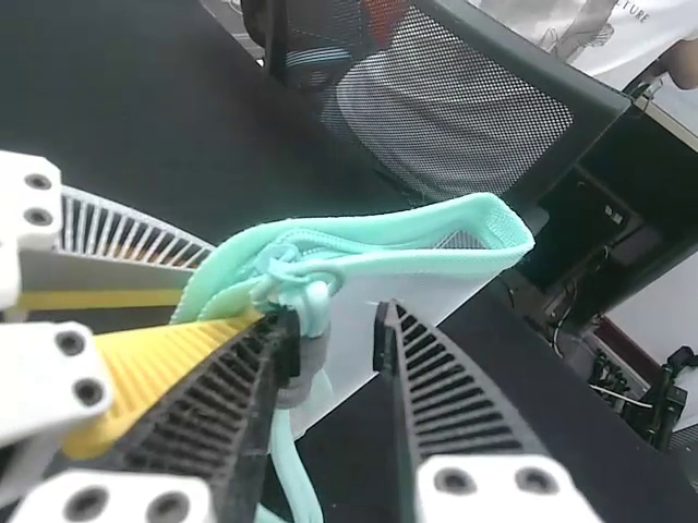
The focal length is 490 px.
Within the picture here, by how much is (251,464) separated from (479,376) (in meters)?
0.049

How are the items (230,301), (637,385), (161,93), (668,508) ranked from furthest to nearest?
(637,385) > (161,93) > (668,508) > (230,301)

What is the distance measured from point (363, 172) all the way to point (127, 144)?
245 mm

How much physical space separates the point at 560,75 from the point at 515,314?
0.261m

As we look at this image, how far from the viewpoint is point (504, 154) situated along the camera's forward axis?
63.4 cm

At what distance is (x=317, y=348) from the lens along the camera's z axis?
139 millimetres

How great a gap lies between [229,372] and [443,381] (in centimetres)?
4.5

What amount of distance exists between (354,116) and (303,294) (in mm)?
680

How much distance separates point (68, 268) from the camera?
0.129 metres

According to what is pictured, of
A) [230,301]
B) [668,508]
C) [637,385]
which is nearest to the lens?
[230,301]

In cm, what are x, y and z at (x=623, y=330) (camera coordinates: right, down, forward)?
(98.2, 26.6, 174.3)

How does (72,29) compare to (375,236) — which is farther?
(72,29)

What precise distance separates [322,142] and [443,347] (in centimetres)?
47.8

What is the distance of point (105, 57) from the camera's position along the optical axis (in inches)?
20.15

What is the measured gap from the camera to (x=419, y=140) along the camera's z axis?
71.0 cm

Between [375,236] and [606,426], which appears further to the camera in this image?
[606,426]

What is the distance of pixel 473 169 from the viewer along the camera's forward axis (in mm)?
676

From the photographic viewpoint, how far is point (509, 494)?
0.246 ft

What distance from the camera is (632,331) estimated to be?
1723 mm

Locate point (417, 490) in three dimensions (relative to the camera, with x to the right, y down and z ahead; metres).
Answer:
(0.011, 0.036, 0.075)

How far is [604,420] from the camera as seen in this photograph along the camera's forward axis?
45.2 centimetres

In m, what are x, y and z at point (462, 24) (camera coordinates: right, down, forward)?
(0.132, -0.254, 0.547)
